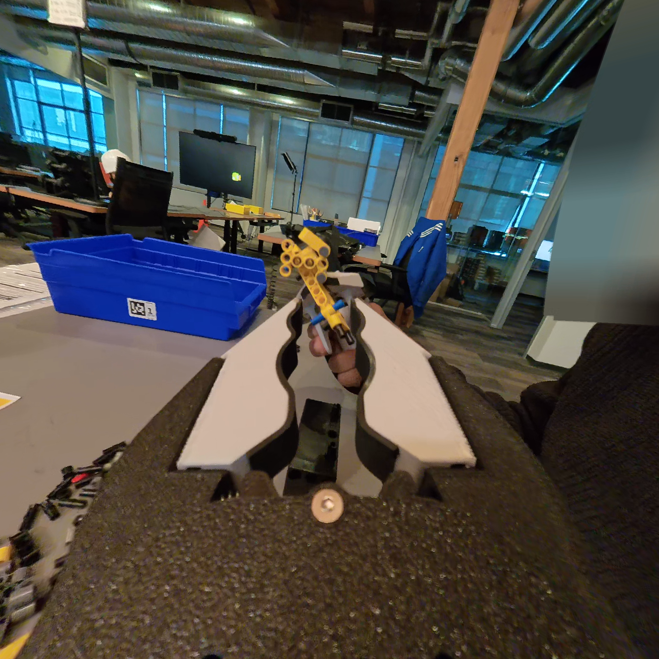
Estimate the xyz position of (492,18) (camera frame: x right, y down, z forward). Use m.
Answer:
(1.180, -2.250, 1.999)

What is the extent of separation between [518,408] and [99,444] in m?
0.454

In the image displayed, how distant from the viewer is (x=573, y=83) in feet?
9.858

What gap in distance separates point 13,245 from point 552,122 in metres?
6.083

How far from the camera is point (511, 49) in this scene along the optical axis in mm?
2249

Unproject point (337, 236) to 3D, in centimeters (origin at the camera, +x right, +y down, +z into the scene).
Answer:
(4.6, -54.7, 162.9)

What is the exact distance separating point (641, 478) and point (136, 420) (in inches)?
16.18

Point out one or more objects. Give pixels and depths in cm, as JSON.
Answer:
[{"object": "blue bin", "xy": [149, 281], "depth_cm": 39.7}, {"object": "grey table", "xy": [89, 374], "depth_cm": 31.5}]

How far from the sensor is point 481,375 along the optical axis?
2.227 m

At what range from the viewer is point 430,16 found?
10.105 ft

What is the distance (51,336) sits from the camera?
0.368m

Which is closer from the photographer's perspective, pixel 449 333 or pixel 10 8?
pixel 449 333

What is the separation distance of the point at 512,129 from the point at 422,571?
5980 millimetres

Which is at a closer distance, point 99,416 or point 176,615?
point 176,615

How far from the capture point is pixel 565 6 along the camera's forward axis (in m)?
1.818

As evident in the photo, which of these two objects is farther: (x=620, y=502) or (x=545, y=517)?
(x=620, y=502)

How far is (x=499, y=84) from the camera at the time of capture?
115.50 inches

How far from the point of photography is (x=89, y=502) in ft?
0.638
